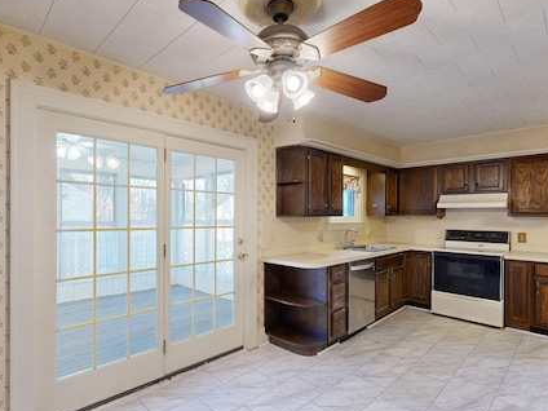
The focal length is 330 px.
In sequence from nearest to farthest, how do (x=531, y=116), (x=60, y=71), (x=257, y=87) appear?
(x=257, y=87)
(x=60, y=71)
(x=531, y=116)

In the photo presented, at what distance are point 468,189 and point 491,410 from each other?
2994 millimetres

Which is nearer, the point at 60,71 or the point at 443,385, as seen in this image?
the point at 60,71

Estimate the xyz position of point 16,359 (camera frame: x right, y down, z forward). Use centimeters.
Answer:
(-153, 91, 184)

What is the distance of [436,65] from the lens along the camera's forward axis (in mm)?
2454

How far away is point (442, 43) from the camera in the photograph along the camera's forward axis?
7.07ft

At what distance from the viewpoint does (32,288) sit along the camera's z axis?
1921mm

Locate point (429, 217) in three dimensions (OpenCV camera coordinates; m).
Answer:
(2.30, 0.19, 5.18)

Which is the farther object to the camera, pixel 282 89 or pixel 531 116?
pixel 531 116

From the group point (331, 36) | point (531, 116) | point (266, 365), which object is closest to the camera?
point (331, 36)

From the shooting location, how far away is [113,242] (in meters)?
2.32

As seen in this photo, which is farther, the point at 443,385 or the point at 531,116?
the point at 531,116

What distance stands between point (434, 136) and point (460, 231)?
1.36 meters

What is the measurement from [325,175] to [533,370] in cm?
254

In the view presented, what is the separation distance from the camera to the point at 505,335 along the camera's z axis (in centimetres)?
385

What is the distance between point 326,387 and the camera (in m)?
2.61

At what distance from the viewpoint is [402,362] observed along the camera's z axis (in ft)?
10.1

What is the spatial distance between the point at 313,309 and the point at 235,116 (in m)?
2.04

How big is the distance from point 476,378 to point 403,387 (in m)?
0.67

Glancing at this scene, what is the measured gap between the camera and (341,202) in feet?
13.2

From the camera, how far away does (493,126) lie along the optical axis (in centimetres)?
409

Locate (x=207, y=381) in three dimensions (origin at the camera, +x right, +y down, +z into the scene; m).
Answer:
(-0.55, 1.42, 2.61)

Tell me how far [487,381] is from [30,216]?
3.56 metres
